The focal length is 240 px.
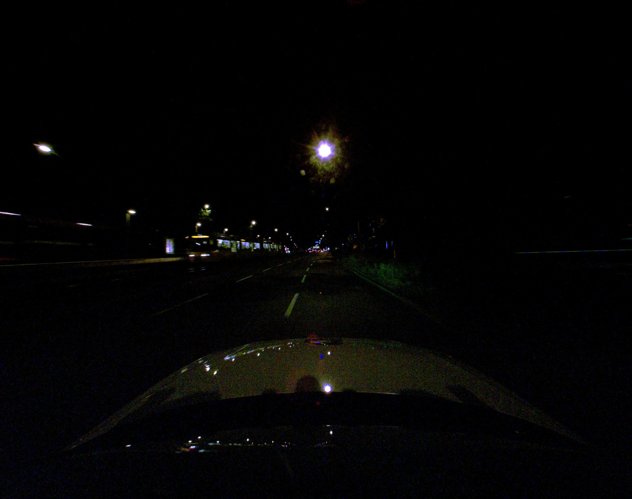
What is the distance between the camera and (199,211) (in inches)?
1907

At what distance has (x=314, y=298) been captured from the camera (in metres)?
7.48

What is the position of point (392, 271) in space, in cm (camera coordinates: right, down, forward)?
(322, 104, 1057)

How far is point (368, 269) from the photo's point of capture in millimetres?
13482

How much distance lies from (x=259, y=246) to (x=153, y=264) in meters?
22.4

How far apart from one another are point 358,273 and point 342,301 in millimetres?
7145

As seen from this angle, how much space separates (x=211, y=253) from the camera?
2569 centimetres

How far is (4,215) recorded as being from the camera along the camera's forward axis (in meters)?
12.1

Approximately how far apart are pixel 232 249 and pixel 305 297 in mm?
25601

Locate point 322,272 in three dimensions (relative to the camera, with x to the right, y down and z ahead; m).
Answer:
(0.16, 1.64, 16.33)

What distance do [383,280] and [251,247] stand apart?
3178 cm

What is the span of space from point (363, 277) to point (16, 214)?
59.3 ft

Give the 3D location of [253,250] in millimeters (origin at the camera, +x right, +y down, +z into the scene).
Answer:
(-11178, 346, 39501)

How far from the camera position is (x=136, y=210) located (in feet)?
115

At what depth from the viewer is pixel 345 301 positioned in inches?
277

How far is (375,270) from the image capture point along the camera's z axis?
42.2 feet

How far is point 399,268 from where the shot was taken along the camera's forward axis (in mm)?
11229
